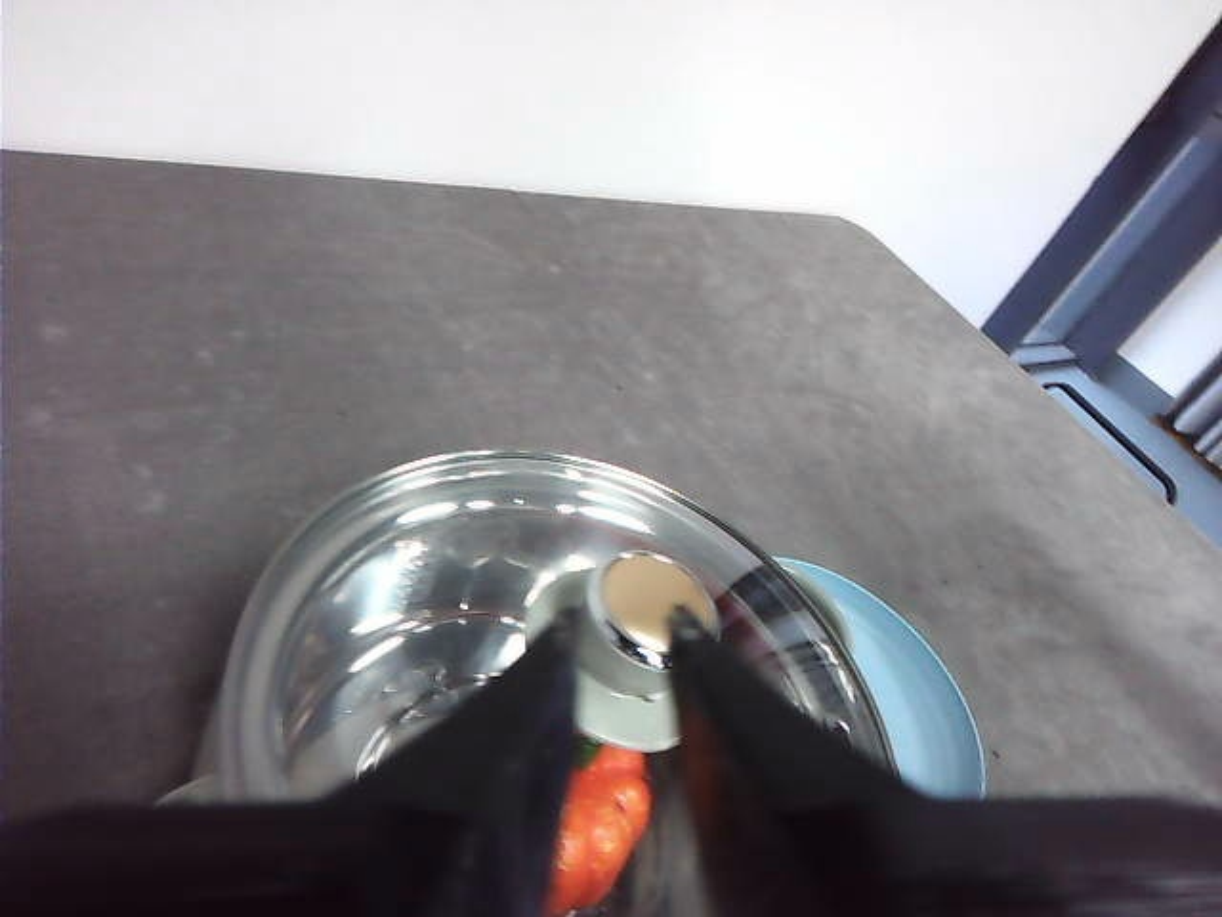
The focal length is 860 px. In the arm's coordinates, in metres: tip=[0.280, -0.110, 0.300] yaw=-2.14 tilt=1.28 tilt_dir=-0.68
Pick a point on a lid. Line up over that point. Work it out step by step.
Lid: at (405, 597)
Where the gripper would land: below the image
Gap right in the image ≈ -0.029 m
Gap up in the image ≈ 0.158 m
Image right, in the arm's axes = (cos(yaw), sin(yaw)) = (cos(-2.14), sin(-2.14)) = (-0.539, -0.842)
Image up, in the arm's axes = (-sin(yaw), cos(yaw)) = (0.842, -0.539)
Move = gap right × image right + gap up × image up = -0.029 × (-0.539, -0.842) + 0.158 × (0.842, -0.539) = (0.149, -0.061) m
Goal = tip + move = (0.280, -0.110) + (0.149, -0.061) = (0.429, -0.171) m
Distance to move = √(0.149² + (-0.061)²) = 0.161 m
Already lined up (within 0.02 m)? 0.161 ≥ 0.02, so no
